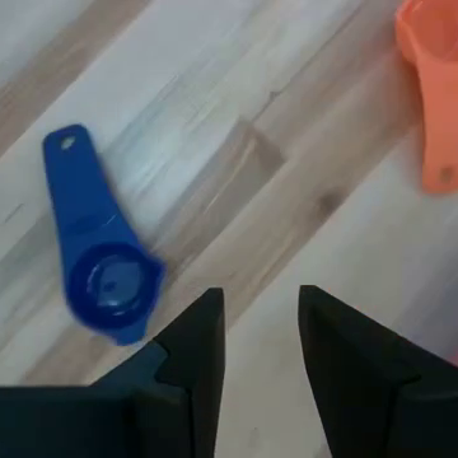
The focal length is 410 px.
The horizontal offset in the image from the tool tip to the orange plastic measuring cup @ (x=452, y=31) is 129 millimetres right.
The fingertips would draw even with the orange plastic measuring cup @ (x=452, y=31) after a forward move of 179 millimetres.
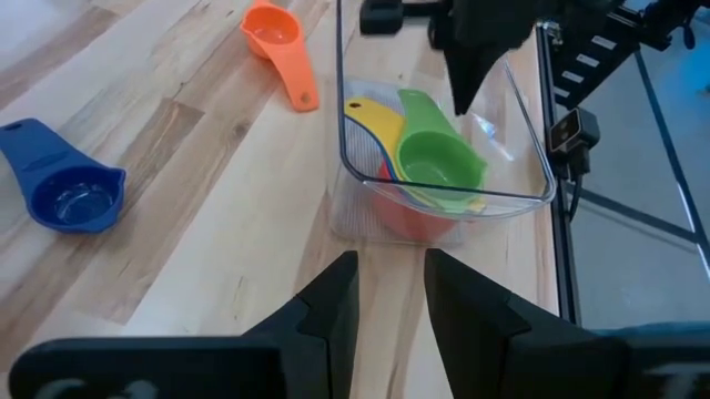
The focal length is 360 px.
The horizontal offset in the image from the tool tip to the green cup @ (x=437, y=160) is 56 millimetres right.
The fingertips would draw even with the green cup @ (x=437, y=160) after a forward move of 204 millimetres.
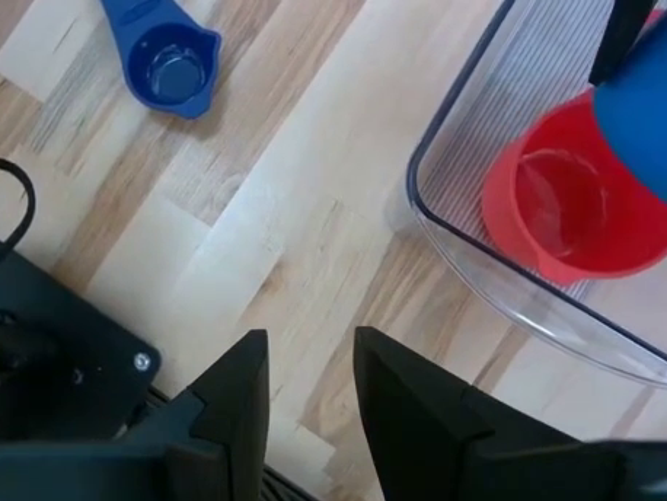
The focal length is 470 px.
The horizontal offset in the image from the tool tip to the red cup @ (x=580, y=225) is 166 millimetres right.
The fingertips would draw even with the dark blue measuring cup @ (x=169, y=50) after a forward move of 209 millimetres.
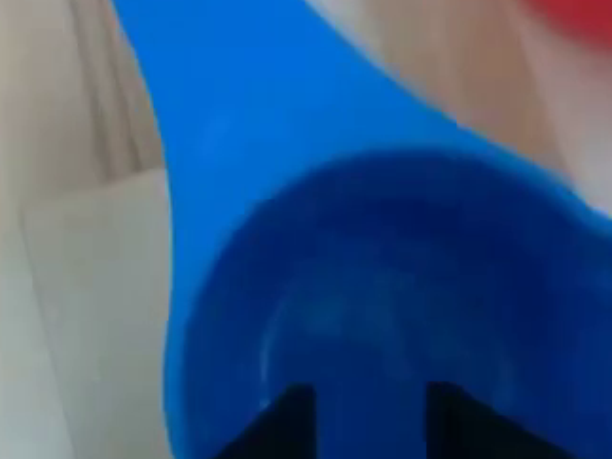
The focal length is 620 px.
The horizontal offset in the image from the tool tip to the dark blue measuring cup @ (x=400, y=262) is 9 millimetres right.
The fingertips would draw even with the dark blue measuring cup @ (x=400, y=262) after a forward move of 33 millimetres.
